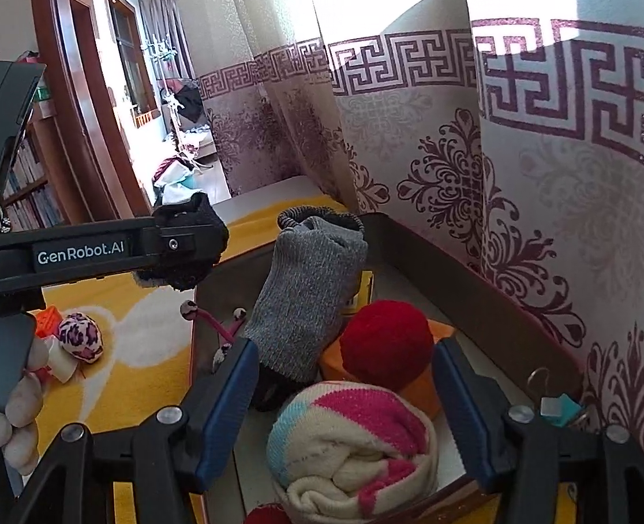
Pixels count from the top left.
Tell me how far into the scene the container located at (473,286) sits, measured from the camera. (Unit: centimeters)
20.6

From where the camera sits, does pixel (479,292) lie nearer than the curtain located at (610,204)? Answer yes or no.
no

Give the depth of pixel (398,267) relative to the camera. (Unit: centimeters)
31.9

Pixel (93,160) farther than pixel (250,281) by, in centimeters?
115.1

how far between the curtain located at (610,204) and pixel (479,292)
(Unit: centimeters)
10.6

What's the z-distance of pixel (172,51) from the camera, in centimeters?
348.1

Please compare pixel (464,433) and pixel (596,187) and say which is nearer to the camera.
pixel (464,433)

